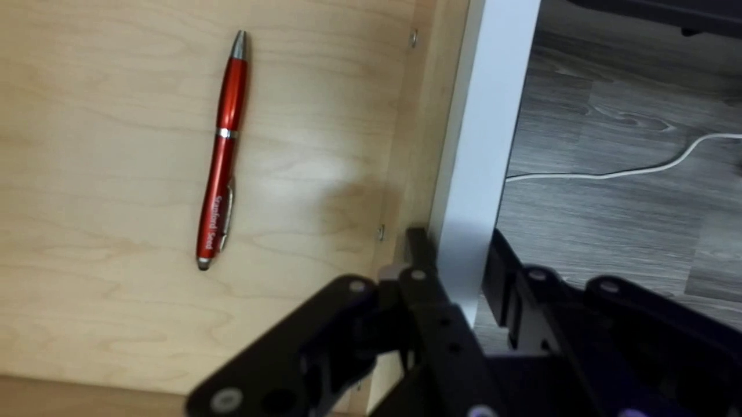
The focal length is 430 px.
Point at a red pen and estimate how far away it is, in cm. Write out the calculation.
Position in the image: (220, 187)
Endpoints: (207, 268), (245, 33)
Size in the image = √((245 − 207)² + (268 − 33)²) = 238 px
True size ≈ 13.5 cm
Depth = focal length × true size ÷ size in the image = 430 × 13.5 ÷ 238 = 24.4 cm
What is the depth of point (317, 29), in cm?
23.5
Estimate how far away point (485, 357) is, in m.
0.087
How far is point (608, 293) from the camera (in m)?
0.116
